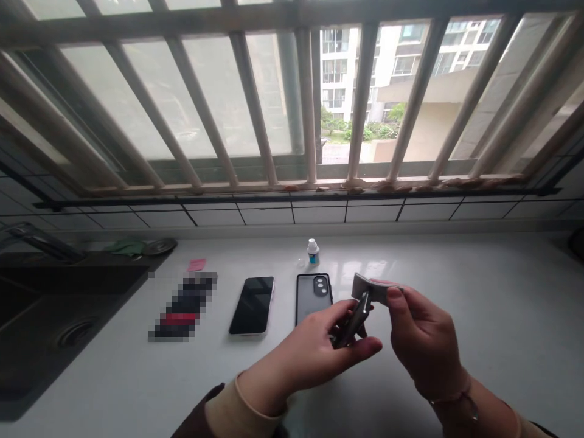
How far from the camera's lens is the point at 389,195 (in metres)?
0.49

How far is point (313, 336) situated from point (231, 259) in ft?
1.18

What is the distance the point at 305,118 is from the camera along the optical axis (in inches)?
15.39

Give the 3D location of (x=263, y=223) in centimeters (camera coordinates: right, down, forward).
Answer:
(-8.3, 1.8, 59.7)

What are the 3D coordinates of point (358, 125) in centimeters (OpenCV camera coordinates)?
(13.4, -25.1, 38.3)

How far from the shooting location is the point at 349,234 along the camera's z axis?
1.941ft

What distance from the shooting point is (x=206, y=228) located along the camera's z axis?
62.5 cm

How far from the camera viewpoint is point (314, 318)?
267mm

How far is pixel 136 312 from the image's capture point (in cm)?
43.0

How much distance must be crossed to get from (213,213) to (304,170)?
319mm

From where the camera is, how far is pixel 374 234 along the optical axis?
600 mm

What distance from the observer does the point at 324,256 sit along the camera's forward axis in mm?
556

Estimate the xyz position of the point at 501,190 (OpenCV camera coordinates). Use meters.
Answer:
(0.532, -0.095, 0.450)

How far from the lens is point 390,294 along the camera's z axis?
0.24 m

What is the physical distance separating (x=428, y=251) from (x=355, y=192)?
0.32 m

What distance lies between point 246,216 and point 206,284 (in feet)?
0.82
